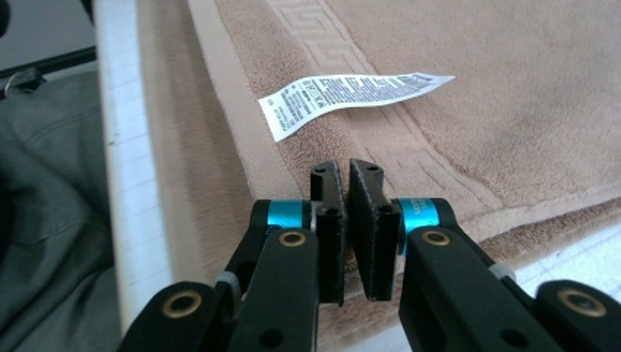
point (279, 197) camera distance ... 145 millimetres
range to point (590, 261) ... 153 millimetres
measured depth of point (249, 69) ... 205 millimetres
point (544, 81) observed depth ... 208 millimetres
depth to point (175, 181) ... 189 millimetres
point-to-point distance point (443, 112)–point (544, 81) ... 78 millimetres
point (280, 85) camera depth ... 196 millimetres
